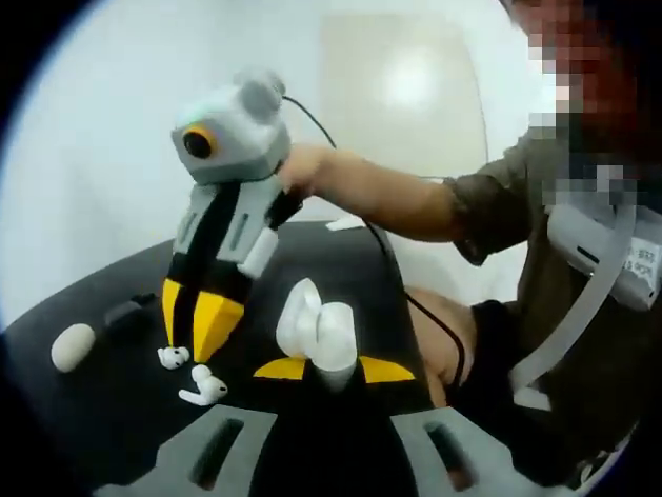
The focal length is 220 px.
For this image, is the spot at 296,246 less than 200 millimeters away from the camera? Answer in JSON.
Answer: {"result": false}
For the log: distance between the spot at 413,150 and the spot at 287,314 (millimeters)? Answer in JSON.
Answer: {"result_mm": 708}
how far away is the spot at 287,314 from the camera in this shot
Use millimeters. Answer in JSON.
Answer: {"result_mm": 105}
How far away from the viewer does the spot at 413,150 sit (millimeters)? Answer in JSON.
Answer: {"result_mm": 645}
